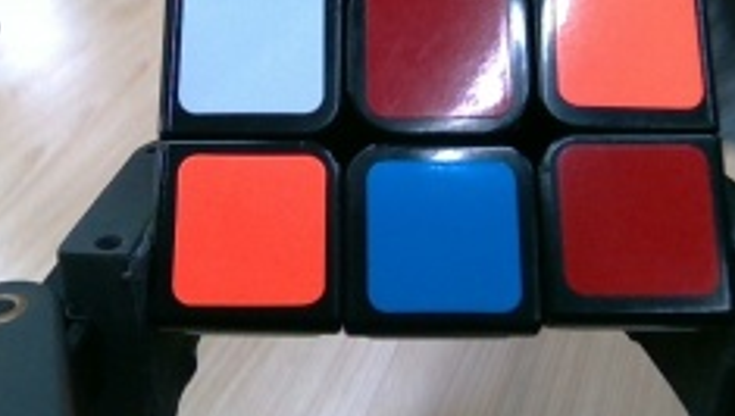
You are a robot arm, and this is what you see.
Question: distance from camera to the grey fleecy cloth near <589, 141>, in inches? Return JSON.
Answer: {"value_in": null}

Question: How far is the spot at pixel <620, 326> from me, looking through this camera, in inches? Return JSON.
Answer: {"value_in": 3.0}

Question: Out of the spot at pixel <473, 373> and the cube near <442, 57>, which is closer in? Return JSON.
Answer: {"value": "cube near <442, 57>"}

